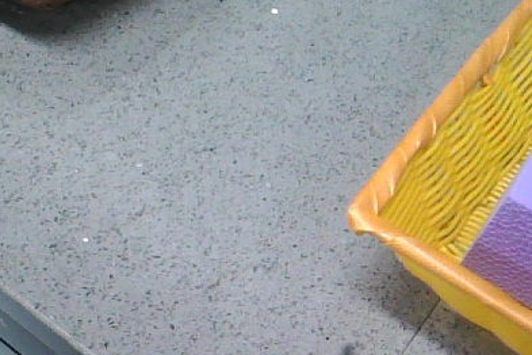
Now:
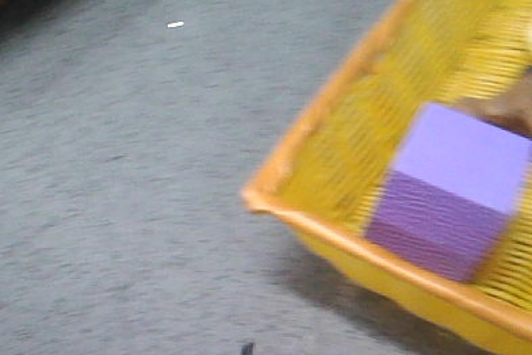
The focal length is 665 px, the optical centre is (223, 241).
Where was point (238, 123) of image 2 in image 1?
[335, 123]
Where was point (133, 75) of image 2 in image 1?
[229, 62]
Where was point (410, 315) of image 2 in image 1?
[506, 345]
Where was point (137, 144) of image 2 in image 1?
[231, 136]
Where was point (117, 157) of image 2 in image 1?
[210, 149]
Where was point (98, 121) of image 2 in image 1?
[192, 109]
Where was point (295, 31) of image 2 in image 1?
[400, 27]
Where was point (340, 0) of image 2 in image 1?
out of view
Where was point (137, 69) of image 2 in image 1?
[234, 57]
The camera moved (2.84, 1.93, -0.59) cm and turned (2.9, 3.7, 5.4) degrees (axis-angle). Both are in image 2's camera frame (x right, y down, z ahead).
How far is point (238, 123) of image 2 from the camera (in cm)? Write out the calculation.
Match in image 1: (335, 123)
Lens distortion: small
Without the rotation = (335, 123) rotated by (-2.9, -3.7, -5.4) degrees = (281, 150)
Shift in x = 281 - 238 = 43 px
Pixels from centre = 281 - 223 = 58 px
Depth = (focal length · move right - pixels from centre · move ahead) / shift = (665 · 2.84 - 58 · (-0.59)) / 43 = (1888.6 - (-34.22)) / 43 = 1922.82 / 43 = 44.7 cm
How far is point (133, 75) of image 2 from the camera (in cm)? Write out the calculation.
Match in image 1: (229, 62)
Lens distortion: small
Without the rotation = (229, 62) rotated by (-2.9, -3.7, -5.4) degrees = (171, 99)
Shift in x = 171 - 133 = 38 px
Pixels from centre = 171 - 223 = -52 px
Depth = (focal length · move right - pixels from centre · move ahead) / shift = (665 · 2.84 - (-52) · (-0.59)) / 38 = (1888.6 - 30.68) / 38 = 1857.92 / 38 = 48.9 cm
